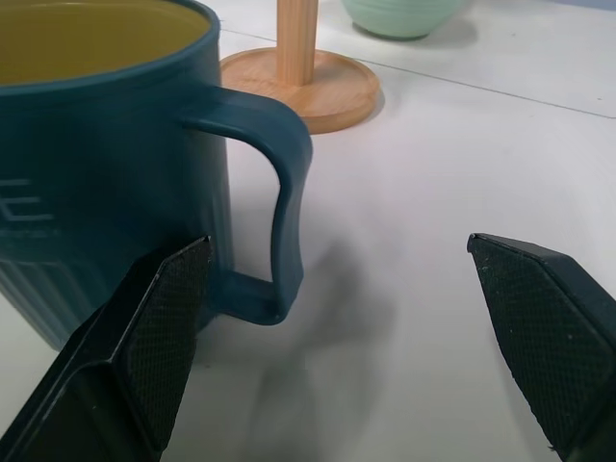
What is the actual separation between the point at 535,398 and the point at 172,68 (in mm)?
94

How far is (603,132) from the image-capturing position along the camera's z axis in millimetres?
254

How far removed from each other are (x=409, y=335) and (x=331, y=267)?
1.55 inches

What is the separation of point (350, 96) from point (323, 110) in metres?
0.027

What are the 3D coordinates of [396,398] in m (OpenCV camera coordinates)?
(0.028, 0.051, 0.115)

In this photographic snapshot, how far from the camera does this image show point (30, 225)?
7.4cm

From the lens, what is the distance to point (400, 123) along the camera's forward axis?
25.0 centimetres

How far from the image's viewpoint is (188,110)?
80 millimetres

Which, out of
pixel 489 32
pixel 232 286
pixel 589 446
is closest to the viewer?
pixel 589 446

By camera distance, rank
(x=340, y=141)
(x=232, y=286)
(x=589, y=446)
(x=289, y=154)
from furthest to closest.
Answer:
(x=340, y=141), (x=232, y=286), (x=289, y=154), (x=589, y=446)

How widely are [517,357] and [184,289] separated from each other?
7.1 centimetres

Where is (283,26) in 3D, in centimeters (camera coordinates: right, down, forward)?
(-1.2, -12.9, 23.7)

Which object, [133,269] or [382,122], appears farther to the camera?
[382,122]

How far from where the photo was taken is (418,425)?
109 millimetres

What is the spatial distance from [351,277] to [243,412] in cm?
6.4

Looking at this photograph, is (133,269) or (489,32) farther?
(489,32)

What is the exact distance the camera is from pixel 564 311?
0.065 meters

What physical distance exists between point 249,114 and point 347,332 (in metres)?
0.082

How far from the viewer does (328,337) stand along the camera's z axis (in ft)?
0.424

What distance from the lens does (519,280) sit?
0.258ft

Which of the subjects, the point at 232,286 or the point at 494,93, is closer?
the point at 232,286

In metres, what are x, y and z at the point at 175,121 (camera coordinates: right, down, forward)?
(-0.026, -0.022, 0.078)

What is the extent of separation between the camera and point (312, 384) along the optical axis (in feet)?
0.386
